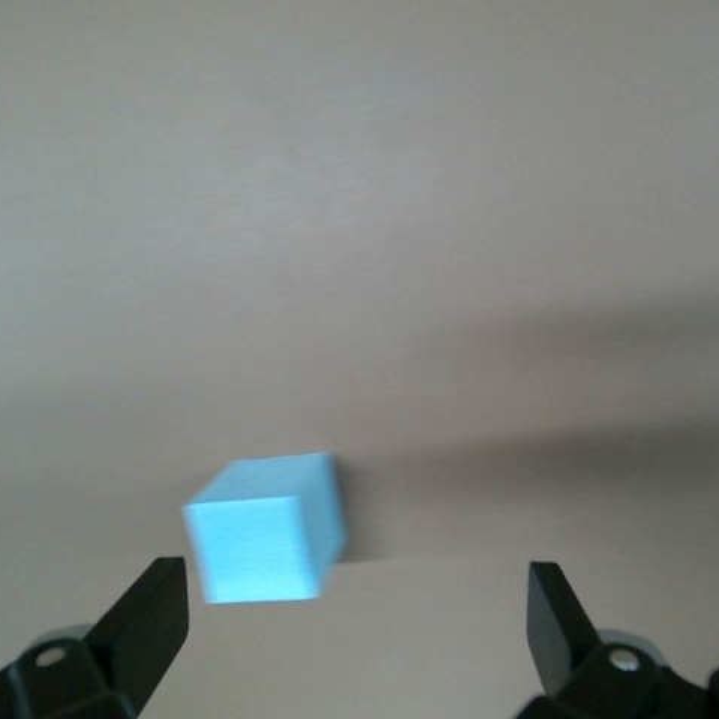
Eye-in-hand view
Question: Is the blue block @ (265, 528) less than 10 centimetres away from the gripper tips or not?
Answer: no

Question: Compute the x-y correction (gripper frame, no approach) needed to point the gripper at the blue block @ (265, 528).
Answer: 5.6 centimetres left / 3.8 centimetres down

